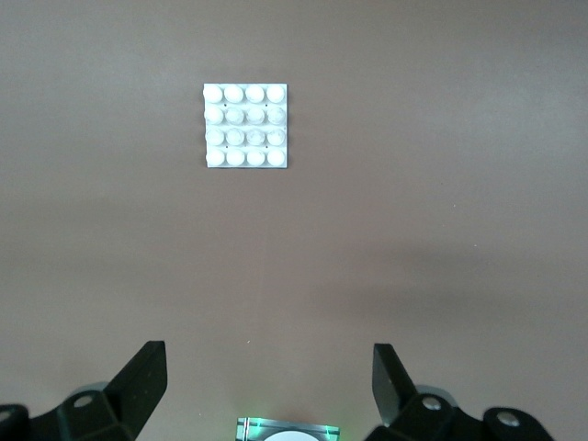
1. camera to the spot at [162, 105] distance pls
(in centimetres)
55.5 centimetres.
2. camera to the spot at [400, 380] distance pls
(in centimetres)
11.8 centimetres.
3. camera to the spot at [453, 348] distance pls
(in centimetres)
63.3 centimetres.
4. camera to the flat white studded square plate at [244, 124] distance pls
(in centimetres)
55.5 centimetres.
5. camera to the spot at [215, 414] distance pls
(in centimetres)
66.7 centimetres.
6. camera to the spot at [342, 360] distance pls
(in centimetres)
64.0 centimetres.
